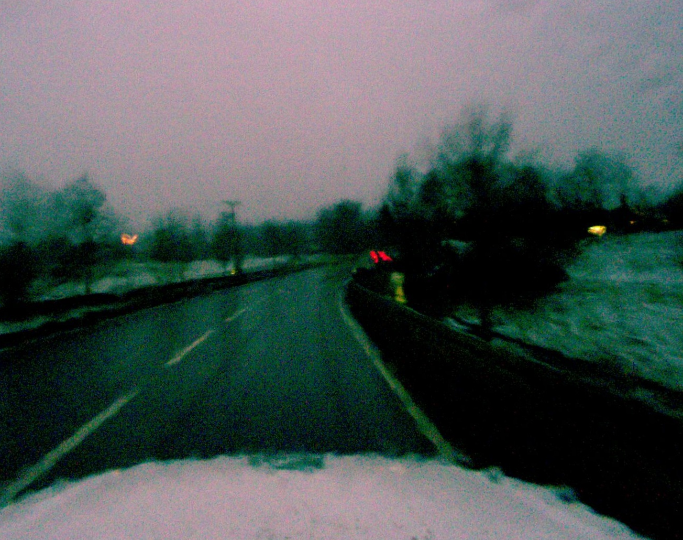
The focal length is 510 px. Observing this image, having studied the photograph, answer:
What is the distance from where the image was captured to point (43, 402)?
17.3 ft

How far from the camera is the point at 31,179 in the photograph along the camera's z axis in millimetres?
19515

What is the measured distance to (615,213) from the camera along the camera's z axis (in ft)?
206

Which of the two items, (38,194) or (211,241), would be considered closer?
(38,194)

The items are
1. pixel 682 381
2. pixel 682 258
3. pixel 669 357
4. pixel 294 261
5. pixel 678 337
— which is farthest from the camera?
pixel 294 261

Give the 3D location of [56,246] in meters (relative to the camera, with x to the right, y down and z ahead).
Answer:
(-12.21, -0.97, 20.26)

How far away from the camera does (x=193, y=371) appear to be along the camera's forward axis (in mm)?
6977

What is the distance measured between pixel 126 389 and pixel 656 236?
5700cm

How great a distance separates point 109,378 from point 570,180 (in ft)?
53.5

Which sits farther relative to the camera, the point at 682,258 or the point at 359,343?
the point at 682,258

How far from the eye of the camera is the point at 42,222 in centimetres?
1946

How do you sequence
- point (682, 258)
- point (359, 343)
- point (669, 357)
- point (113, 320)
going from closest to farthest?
point (359, 343) < point (113, 320) < point (669, 357) < point (682, 258)

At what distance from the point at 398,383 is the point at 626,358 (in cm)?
1747

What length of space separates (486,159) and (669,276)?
37.0 metres

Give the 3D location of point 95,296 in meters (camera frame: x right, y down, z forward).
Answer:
(-7.38, 0.77, 14.31)

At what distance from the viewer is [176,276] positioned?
3479 centimetres

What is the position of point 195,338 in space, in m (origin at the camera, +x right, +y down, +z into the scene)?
(-2.81, 1.29, 9.37)

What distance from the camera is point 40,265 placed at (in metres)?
20.0

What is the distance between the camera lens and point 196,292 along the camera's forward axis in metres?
26.5

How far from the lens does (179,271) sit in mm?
35118

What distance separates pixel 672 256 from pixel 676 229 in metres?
3.76

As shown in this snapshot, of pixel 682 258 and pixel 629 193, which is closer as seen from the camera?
pixel 682 258

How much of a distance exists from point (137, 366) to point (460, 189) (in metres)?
15.7
